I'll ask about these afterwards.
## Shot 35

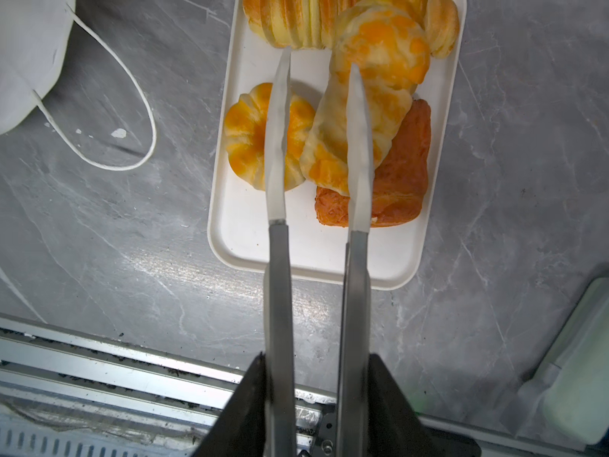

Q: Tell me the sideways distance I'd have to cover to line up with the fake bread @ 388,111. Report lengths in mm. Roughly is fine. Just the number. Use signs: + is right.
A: 58
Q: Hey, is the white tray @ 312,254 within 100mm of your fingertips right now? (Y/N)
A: N.
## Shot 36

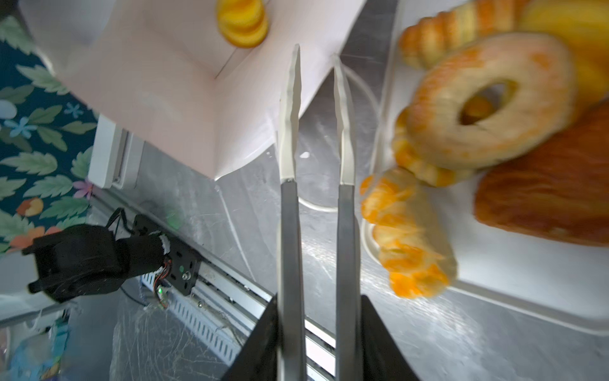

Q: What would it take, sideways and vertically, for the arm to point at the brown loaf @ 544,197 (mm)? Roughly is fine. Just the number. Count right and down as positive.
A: 175, -5
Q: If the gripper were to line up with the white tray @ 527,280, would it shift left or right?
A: right
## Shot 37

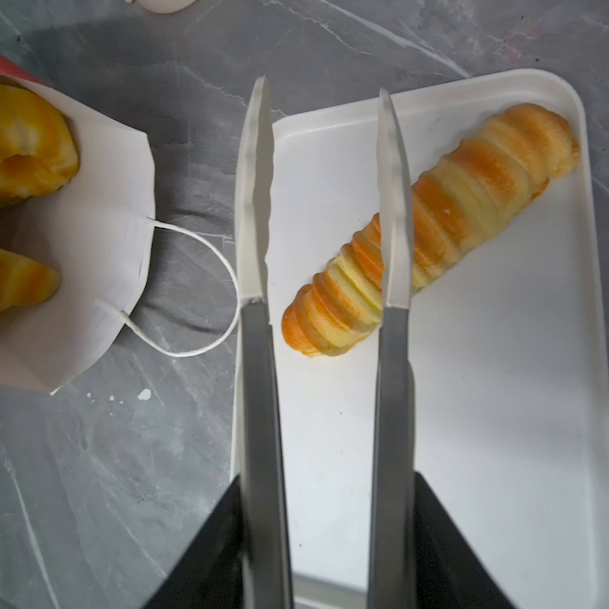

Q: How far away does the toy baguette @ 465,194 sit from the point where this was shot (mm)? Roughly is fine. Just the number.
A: 193
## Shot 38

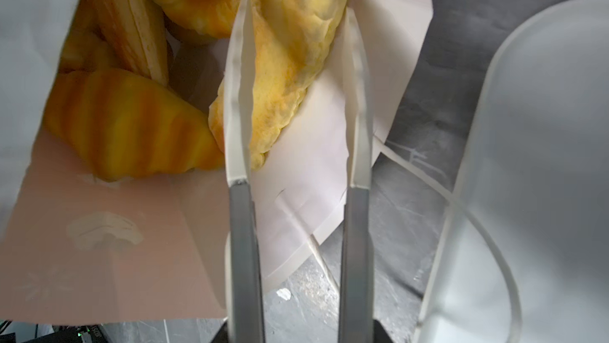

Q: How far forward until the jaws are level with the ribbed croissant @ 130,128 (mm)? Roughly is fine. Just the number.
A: 121
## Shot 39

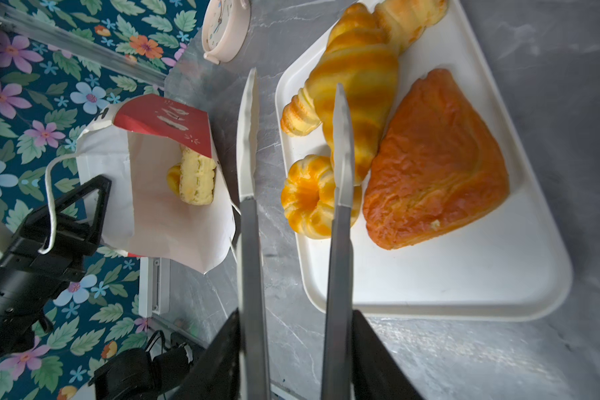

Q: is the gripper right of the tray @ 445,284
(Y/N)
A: N.
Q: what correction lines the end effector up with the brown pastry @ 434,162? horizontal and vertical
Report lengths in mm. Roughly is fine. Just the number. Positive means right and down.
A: 99, -34
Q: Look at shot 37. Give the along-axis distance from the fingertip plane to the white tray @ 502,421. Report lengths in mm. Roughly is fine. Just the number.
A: 82
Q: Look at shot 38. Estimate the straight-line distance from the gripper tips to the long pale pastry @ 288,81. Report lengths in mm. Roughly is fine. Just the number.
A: 114
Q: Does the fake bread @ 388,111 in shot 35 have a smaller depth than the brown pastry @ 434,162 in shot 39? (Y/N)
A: N.
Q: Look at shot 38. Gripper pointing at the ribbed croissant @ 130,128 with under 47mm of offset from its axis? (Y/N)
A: N.
